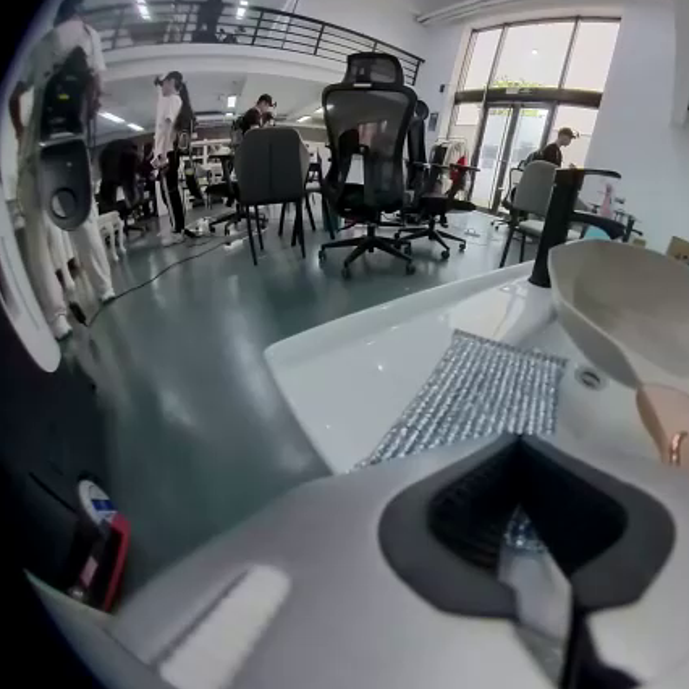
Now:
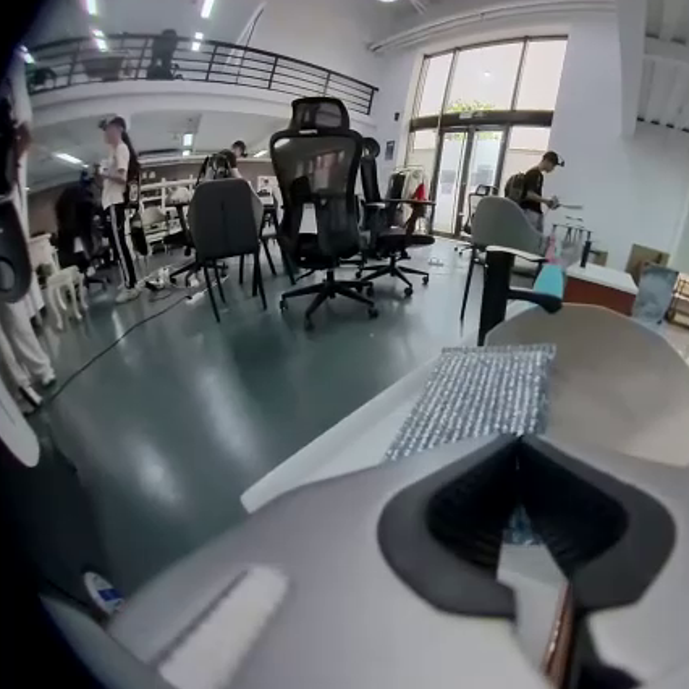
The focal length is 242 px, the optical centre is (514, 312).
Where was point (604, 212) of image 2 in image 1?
[646, 202]
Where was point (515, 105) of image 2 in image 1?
[562, 84]
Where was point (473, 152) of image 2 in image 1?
[516, 129]
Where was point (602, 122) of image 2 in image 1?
[652, 108]
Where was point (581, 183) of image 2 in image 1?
[626, 169]
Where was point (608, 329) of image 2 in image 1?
[664, 273]
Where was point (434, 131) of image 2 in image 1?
[478, 106]
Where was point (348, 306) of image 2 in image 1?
[386, 261]
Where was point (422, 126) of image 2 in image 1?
[467, 100]
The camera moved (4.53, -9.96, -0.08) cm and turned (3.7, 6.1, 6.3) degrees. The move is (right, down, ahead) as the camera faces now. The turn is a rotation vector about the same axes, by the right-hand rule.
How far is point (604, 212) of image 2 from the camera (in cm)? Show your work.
Match in image 1: (646, 202)
Lens distortion: too large to triangulate
Depth: about 368.8 cm
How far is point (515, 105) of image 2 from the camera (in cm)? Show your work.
Match in image 1: (562, 84)
Lens distortion: too large to triangulate
Depth: about 383.7 cm
